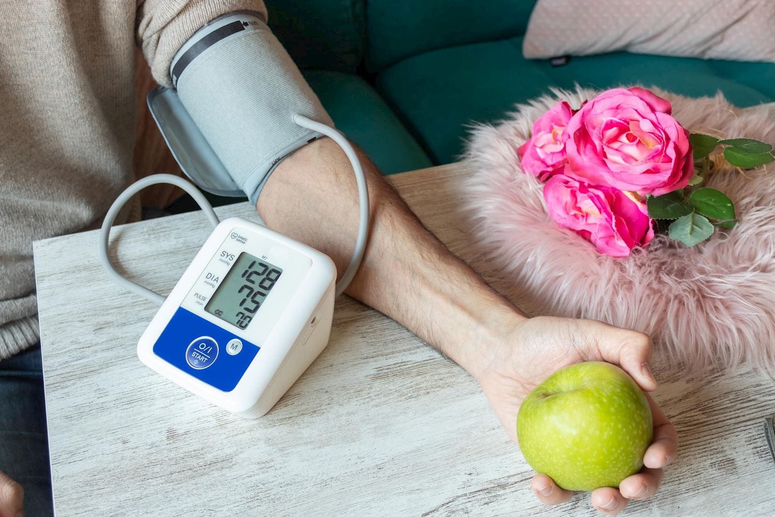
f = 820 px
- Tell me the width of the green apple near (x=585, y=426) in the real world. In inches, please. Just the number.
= 3.2
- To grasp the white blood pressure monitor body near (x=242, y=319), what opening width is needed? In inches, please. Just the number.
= 4.1
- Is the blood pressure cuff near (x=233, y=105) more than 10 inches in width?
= No
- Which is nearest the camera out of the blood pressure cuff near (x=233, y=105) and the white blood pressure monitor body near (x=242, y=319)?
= white blood pressure monitor body
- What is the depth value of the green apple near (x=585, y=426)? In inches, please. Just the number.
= 19.1
